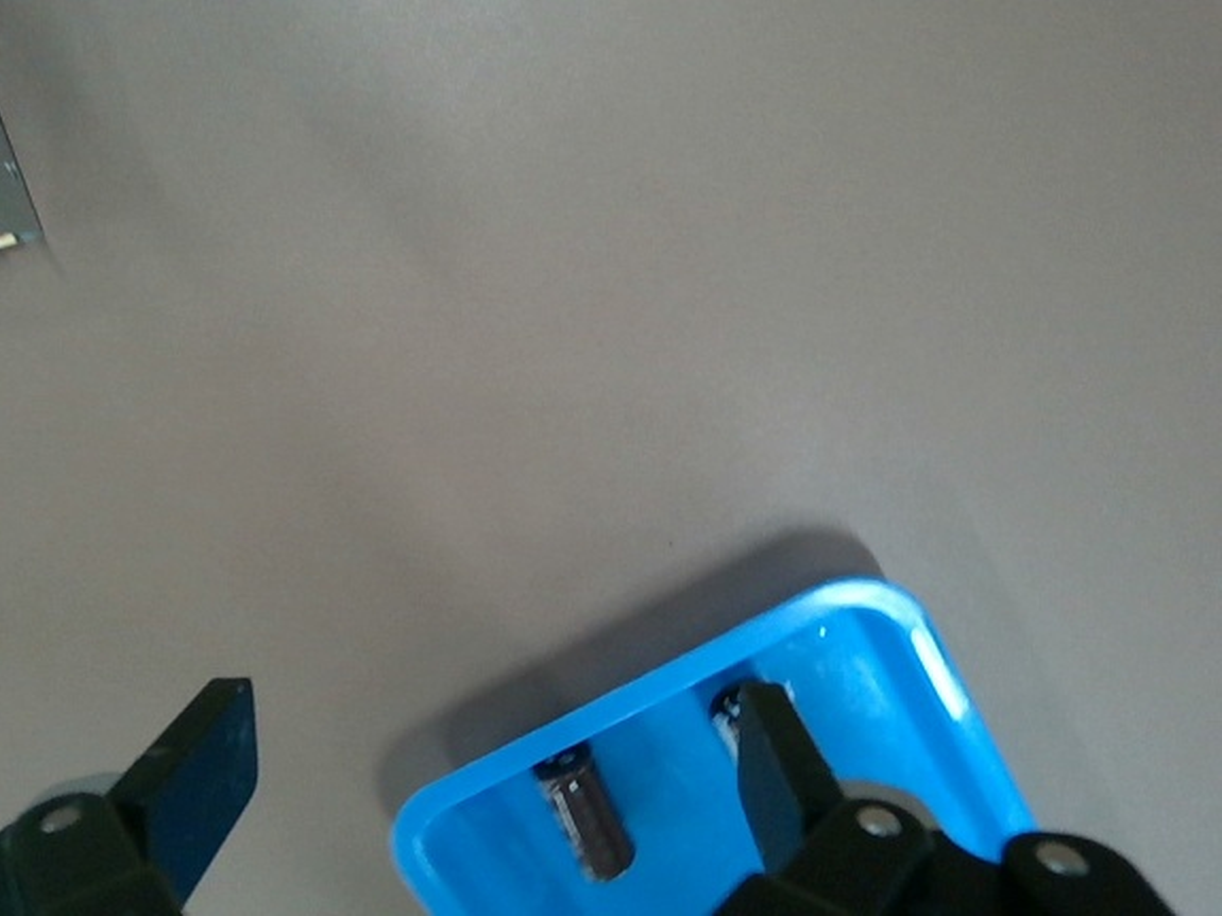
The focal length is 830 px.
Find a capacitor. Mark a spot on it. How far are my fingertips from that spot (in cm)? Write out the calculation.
Where the fingertips would meet: at (497, 726), depth ≈ 16.4 cm
Capacitor: at (568, 776), depth ≈ 36.9 cm
Ahead = object depth − fingertip depth = 36.9 − 16.4 = 20.5 cm
Right of the fingertips ≈ 1.9 cm
Down from the fingertips ≈ 10.0 cm
Straight-line distance = √(ahead² + right² + down²) = √(20.5² + 1.9² + 10.0²) = 22.9 cm
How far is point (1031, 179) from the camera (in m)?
0.337
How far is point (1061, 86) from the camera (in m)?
0.329
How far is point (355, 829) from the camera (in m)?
0.410
